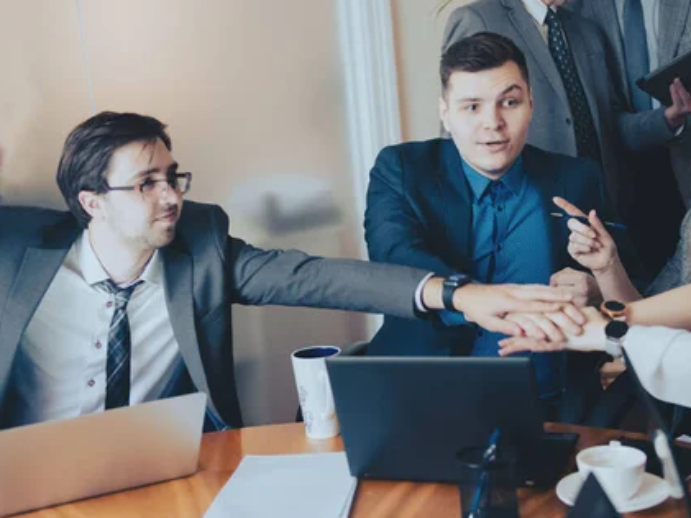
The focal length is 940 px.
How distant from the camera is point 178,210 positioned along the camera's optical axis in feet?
6.85

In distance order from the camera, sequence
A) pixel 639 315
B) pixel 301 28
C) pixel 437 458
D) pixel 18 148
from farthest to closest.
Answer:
pixel 301 28
pixel 18 148
pixel 639 315
pixel 437 458

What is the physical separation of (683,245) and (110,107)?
155 centimetres

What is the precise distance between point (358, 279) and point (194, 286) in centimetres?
36

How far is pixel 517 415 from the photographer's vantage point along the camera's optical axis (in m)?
1.28

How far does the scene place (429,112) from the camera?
3.23 metres

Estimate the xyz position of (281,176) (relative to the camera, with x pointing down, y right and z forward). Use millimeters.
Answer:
(-264, -203, 3007)

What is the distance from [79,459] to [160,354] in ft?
2.17

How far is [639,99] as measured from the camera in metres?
3.00

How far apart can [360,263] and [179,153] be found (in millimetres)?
894

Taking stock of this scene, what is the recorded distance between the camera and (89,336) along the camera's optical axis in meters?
2.08

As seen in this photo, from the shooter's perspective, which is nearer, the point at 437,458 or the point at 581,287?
the point at 437,458

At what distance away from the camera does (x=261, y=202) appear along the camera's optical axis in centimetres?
296

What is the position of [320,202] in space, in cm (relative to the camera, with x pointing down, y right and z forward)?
(-19, -8, 311)

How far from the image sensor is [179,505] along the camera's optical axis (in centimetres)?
145

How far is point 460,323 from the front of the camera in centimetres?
210

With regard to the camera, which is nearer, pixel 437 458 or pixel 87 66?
pixel 437 458

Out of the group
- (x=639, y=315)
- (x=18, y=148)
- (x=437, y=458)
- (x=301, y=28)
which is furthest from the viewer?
(x=301, y=28)

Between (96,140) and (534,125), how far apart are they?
1371 millimetres

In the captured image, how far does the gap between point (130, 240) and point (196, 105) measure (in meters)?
0.82

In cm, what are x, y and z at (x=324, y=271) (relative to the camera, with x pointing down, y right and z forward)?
(3, -5, 215)

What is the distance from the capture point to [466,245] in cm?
237

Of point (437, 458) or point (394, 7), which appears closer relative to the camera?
point (437, 458)
